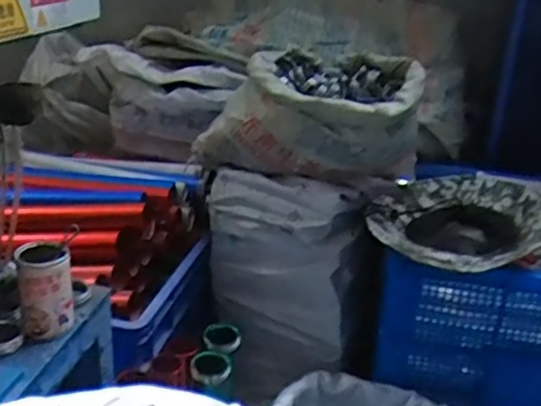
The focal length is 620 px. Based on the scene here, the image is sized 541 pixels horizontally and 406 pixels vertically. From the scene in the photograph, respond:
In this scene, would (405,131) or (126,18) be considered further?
(126,18)

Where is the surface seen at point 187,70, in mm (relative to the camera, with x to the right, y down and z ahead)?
(-194, -311, 1469)

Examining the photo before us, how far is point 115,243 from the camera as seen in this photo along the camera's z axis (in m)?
1.08

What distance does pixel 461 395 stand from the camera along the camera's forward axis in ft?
3.91

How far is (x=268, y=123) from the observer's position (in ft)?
3.87

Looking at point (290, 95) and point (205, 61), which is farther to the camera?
point (205, 61)

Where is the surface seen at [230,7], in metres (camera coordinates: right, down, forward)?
(-0.108, -0.530, 1.691)

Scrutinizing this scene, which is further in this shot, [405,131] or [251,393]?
[251,393]

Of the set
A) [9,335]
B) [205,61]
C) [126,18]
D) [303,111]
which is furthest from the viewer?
[126,18]

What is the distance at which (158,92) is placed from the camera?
4.851 ft

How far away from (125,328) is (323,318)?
0.42 meters

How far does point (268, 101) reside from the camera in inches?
45.94

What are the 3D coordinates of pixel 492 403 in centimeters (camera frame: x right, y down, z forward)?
(42.7, 38.6, 118.7)

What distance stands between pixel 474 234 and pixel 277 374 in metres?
0.50

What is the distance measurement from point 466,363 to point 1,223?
86.0cm

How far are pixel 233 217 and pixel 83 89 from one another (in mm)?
738

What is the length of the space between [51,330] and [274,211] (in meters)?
0.54

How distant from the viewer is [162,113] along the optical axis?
1.49m

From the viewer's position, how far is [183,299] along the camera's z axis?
1.18 m

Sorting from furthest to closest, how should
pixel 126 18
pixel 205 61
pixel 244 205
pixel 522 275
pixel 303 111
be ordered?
1. pixel 126 18
2. pixel 205 61
3. pixel 244 205
4. pixel 303 111
5. pixel 522 275

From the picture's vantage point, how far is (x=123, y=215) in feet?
3.50

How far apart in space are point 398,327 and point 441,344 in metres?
0.09

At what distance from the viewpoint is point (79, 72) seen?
171.5cm
